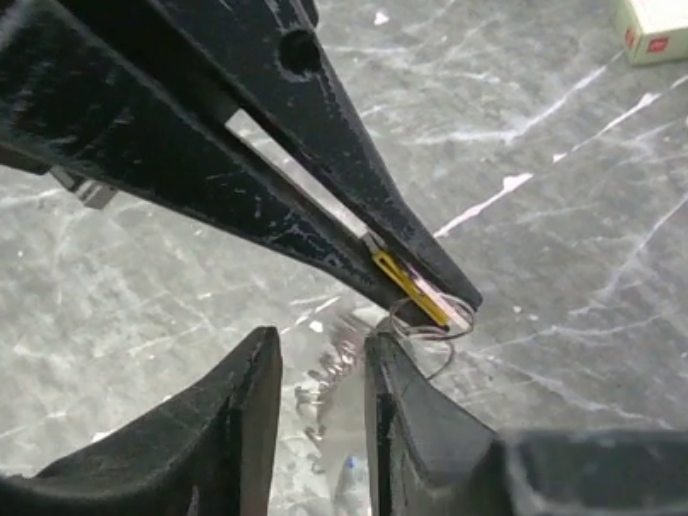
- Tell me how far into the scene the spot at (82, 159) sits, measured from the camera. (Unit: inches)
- I'd estimate 4.1 in.
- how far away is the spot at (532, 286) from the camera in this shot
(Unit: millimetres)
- Estimated at 410 mm.
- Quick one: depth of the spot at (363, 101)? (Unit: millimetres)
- 486 mm, roughly.
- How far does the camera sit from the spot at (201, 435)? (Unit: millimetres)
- That's 87 mm.
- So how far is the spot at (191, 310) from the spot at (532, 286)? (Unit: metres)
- About 0.211 m apart.
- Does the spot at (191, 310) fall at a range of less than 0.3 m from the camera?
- no
